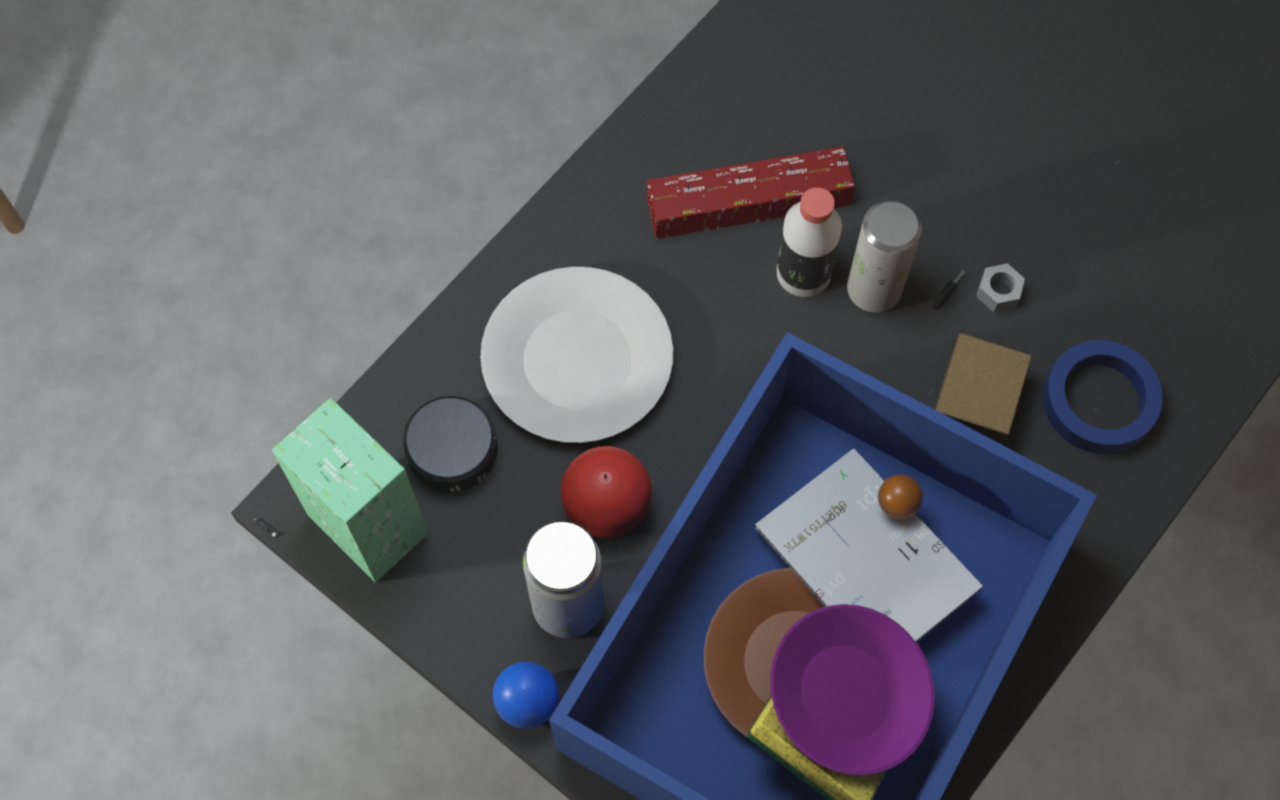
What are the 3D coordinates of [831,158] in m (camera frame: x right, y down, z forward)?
(0.187, -0.236, 1.679)

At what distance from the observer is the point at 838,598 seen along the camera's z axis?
1.515 metres

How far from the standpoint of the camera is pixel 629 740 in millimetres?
1496

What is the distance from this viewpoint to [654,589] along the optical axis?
1484 millimetres

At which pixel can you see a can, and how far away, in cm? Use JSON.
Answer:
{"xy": [883, 255], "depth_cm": 154.6}

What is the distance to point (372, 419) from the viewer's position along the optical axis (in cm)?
161.6

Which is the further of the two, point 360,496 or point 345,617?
point 345,617

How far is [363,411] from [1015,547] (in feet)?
2.026

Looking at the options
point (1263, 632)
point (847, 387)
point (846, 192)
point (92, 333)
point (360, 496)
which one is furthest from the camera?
point (92, 333)

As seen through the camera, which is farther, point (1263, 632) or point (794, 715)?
point (1263, 632)

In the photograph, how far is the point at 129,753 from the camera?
2351mm

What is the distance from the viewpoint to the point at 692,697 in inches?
59.49

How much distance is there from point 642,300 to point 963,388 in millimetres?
314

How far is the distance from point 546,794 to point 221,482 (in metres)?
0.660

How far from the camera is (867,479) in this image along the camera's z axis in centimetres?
156.1

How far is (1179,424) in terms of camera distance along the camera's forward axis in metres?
1.613

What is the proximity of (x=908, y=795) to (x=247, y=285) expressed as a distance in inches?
59.31

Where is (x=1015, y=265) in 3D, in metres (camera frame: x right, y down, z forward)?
(0.367, -0.131, 1.677)
